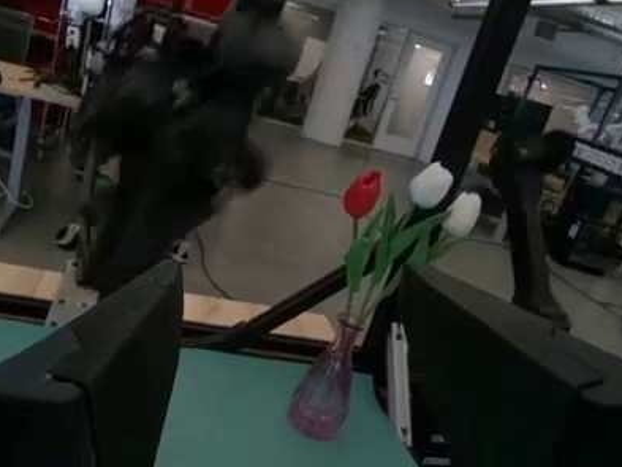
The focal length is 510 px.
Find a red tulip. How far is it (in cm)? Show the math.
Location: (363, 193)
Edges: (346, 212), (381, 177)
Size in pixels = √((381 − 346)² + (212 − 177)²) = 49 px
Real size ≈ 4.7 cm
Depth = focal length × real size ÷ size in pixels = 510 × 4.7 ÷ 49 = 48.9 cm
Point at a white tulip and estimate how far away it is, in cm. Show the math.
Location: (432, 181)
Edges: (414, 202), (446, 169)
Size in pixels = √((446 − 414)² + (202 − 169)²) = 46 px
Real size ≈ 4.6 cm
Depth = focal length × real size ÷ size in pixels = 510 × 4.6 ÷ 46 = 51.0 cm
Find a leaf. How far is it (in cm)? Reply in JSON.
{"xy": [355, 258], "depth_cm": 55.0}
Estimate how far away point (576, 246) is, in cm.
486.7
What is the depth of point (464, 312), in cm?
8.1
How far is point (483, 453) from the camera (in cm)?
7.7
